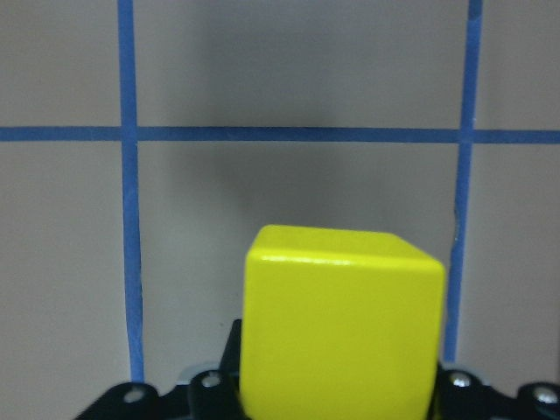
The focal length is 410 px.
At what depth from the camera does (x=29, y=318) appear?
1.001 ft

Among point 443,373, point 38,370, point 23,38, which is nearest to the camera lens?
point 443,373

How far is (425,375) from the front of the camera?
11.1 centimetres

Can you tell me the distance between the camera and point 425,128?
0.30 metres

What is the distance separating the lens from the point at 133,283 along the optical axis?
30.4 centimetres

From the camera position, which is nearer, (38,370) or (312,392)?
(312,392)

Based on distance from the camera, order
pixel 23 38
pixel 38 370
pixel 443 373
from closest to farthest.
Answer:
pixel 443 373 → pixel 23 38 → pixel 38 370

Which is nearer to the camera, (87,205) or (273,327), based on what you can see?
(273,327)

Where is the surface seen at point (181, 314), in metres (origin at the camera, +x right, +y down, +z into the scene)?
(-0.080, 0.080, 0.309)

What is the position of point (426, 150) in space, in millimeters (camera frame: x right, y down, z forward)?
(101, -43, 299)

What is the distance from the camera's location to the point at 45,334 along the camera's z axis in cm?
30.8

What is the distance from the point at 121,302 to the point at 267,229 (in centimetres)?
20.7

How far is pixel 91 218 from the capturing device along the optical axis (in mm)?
296

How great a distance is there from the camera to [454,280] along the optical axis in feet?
1.03

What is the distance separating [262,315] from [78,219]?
231 mm

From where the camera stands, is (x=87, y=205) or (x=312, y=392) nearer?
(x=312, y=392)

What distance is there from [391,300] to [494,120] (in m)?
0.24

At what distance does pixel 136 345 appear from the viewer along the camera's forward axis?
312 mm

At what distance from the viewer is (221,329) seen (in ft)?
1.02

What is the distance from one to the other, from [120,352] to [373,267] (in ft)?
0.86

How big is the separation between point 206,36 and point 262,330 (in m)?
0.23

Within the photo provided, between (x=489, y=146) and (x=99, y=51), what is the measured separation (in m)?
0.28

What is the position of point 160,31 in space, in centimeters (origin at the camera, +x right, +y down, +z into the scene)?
(-8.7, -12.2, 27.9)
